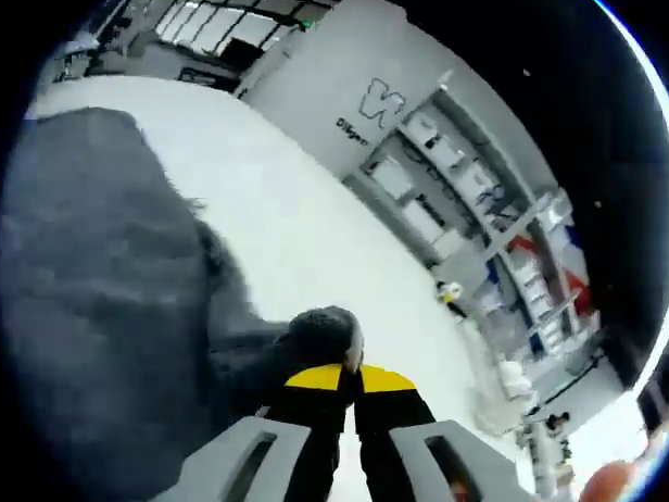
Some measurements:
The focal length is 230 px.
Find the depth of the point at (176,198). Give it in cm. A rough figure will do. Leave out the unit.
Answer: 25
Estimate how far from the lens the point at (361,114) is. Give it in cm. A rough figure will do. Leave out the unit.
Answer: 222
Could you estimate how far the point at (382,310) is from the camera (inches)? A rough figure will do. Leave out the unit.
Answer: 18
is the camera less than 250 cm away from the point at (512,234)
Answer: yes
